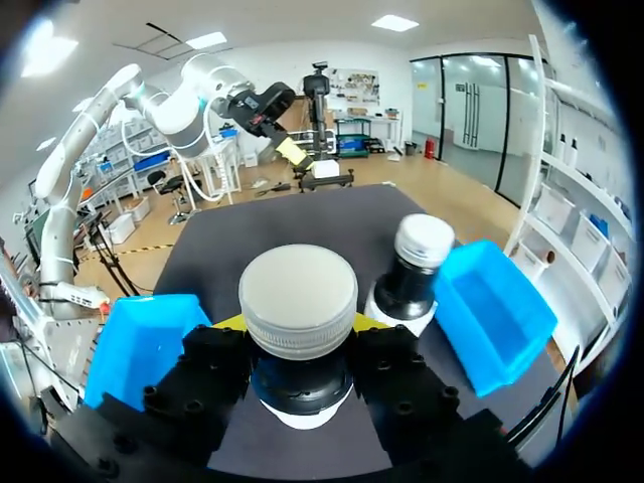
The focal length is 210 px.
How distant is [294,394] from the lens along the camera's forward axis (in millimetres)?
77

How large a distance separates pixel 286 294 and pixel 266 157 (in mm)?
4004

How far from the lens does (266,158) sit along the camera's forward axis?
12.189ft

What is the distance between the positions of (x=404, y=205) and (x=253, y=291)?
0.580 metres

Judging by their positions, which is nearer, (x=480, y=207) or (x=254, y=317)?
(x=254, y=317)

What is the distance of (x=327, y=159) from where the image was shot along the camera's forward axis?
2486mm

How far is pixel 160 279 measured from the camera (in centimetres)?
37.0

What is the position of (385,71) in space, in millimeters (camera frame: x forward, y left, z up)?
(3308, -1593, 3479)

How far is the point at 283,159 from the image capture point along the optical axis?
12.262ft

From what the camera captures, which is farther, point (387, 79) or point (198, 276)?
point (387, 79)

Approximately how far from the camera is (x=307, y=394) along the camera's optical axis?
0.077 metres

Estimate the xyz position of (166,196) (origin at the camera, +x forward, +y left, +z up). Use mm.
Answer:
(2877, 2363, 644)

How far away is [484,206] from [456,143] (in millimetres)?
1670

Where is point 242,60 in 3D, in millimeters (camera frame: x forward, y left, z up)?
(2797, 1274, 3253)

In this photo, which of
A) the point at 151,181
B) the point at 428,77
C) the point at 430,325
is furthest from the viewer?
the point at 428,77

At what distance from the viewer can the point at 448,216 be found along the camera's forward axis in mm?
1917

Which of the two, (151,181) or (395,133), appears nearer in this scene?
(151,181)

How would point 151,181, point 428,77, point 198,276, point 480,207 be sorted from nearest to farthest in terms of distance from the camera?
point 198,276 < point 151,181 < point 480,207 < point 428,77

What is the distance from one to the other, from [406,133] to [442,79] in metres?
1.669

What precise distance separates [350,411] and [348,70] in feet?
15.443

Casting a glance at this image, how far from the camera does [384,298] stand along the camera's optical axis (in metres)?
0.160

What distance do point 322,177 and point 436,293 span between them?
228.4cm

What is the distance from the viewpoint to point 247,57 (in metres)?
2.783
